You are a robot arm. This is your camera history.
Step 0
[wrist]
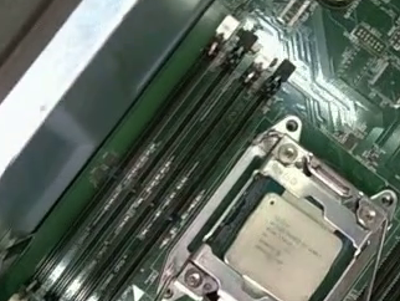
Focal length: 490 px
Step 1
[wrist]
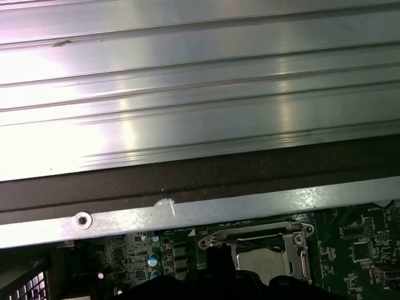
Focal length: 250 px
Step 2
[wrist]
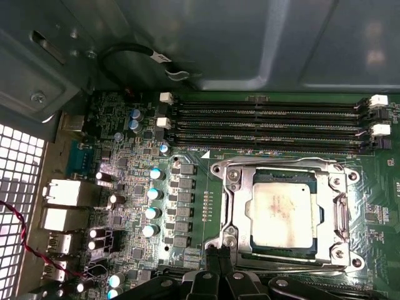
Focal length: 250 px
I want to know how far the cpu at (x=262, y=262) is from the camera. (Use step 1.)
20.8cm

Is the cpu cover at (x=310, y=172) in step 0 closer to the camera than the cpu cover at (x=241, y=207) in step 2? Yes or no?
No

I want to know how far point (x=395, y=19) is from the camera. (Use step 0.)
24.0cm

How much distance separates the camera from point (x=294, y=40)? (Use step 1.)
24.9cm

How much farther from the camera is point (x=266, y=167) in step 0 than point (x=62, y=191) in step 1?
15.2cm

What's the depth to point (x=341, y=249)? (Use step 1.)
21.9cm

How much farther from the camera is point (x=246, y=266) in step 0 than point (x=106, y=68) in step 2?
4.4cm

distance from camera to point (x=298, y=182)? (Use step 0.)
22.1cm

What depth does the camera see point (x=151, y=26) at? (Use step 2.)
14.0cm

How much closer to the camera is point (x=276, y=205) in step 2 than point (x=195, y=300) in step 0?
5.0cm

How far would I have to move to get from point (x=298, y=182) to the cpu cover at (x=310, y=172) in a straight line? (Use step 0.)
0.7cm

